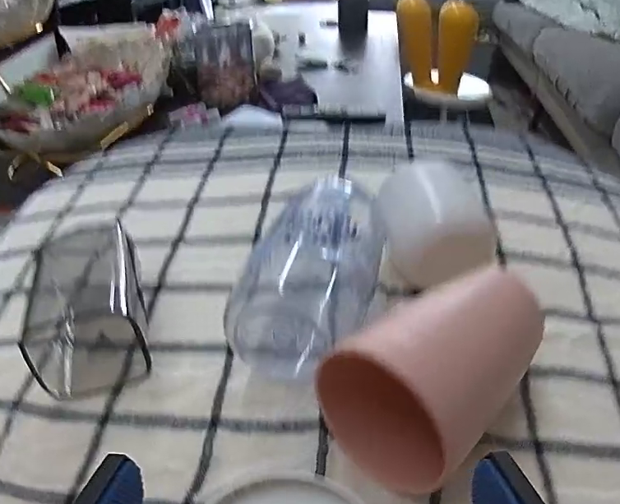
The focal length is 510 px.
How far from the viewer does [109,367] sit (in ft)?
0.920

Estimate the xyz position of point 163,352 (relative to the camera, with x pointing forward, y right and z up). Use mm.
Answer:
(293, -89, -59)

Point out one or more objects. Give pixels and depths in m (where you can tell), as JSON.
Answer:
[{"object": "clear bottle", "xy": [303, 278]}, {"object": "pink cup", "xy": [426, 374], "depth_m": 0.186}, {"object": "checked worktop", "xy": [586, 418], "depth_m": 0.241}]

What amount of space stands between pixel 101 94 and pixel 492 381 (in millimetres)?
692

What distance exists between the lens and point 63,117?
2.147ft

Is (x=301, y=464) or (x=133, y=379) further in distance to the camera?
(x=133, y=379)

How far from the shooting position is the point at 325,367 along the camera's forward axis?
0.218 meters

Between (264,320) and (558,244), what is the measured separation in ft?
0.833

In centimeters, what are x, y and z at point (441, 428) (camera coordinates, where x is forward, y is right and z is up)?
(17.6, 4.9, -6.5)

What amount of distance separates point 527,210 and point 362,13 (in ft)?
3.763

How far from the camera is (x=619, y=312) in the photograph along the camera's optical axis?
30.5 centimetres

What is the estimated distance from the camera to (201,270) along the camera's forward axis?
35.3cm

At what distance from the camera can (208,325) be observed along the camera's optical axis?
310 mm

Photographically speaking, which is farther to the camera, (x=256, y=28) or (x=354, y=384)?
(x=256, y=28)

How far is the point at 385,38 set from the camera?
1297 mm

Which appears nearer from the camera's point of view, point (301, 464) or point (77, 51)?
point (301, 464)

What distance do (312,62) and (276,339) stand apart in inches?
37.22

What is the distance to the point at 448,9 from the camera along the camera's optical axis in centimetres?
118.0
